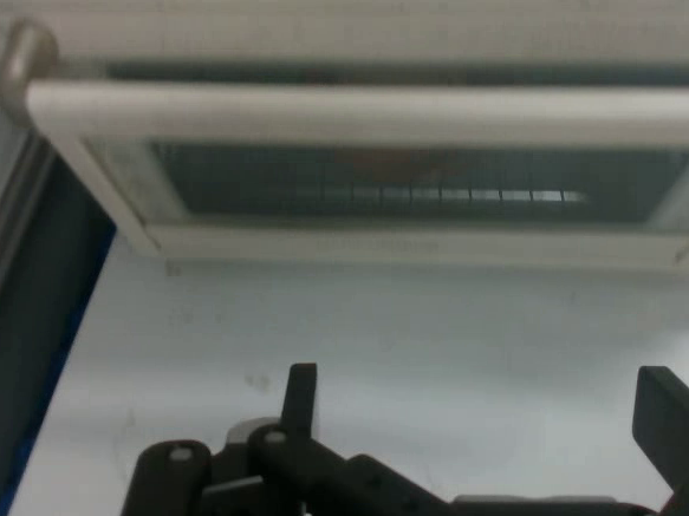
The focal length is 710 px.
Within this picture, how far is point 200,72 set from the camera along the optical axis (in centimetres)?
35.1

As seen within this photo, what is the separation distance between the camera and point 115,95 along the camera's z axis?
30.4 cm

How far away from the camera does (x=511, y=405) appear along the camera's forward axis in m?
0.54

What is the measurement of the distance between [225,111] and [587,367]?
36.8cm

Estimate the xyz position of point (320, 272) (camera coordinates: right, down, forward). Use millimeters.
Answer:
(-20, 12, 590)

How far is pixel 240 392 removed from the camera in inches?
21.74

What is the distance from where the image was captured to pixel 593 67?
1.092 feet

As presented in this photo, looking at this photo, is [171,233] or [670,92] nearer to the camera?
[670,92]

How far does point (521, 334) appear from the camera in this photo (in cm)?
55.8

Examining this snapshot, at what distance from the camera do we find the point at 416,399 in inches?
21.33

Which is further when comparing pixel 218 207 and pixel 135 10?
pixel 218 207

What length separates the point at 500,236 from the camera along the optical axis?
0.51 m

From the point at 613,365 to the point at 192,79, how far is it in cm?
37.8

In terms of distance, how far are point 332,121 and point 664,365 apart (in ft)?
1.21

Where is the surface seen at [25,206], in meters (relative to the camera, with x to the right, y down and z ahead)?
(-0.312, -0.051, 0.709)

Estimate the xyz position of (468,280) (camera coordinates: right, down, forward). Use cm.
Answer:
(10.1, 1.8, 58.0)

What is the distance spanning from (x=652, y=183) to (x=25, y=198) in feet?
1.86

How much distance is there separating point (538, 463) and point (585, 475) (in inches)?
1.32

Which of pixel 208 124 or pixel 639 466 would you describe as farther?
pixel 639 466

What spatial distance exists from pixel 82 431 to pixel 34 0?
341 mm

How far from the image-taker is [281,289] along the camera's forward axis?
1.920ft
